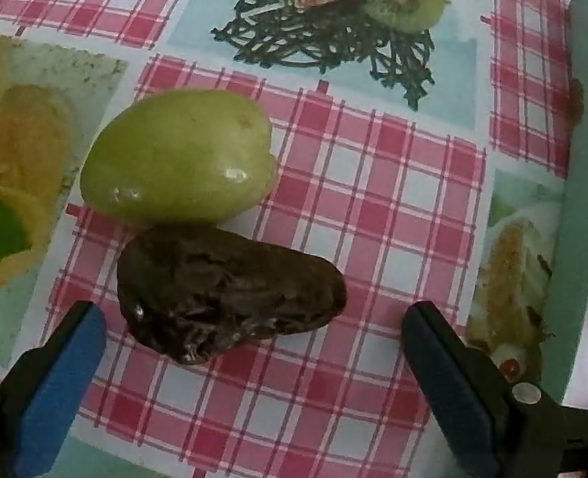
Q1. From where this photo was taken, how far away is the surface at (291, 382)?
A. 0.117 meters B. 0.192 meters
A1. A.

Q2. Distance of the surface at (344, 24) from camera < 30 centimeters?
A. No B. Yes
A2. B.

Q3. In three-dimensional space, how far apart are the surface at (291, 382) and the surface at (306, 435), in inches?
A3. 0.7 inches

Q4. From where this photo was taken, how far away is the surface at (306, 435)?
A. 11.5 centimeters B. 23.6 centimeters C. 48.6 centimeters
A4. A.

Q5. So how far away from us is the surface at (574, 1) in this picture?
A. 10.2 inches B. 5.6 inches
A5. B.

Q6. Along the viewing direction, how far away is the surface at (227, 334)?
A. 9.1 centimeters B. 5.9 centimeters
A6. A.

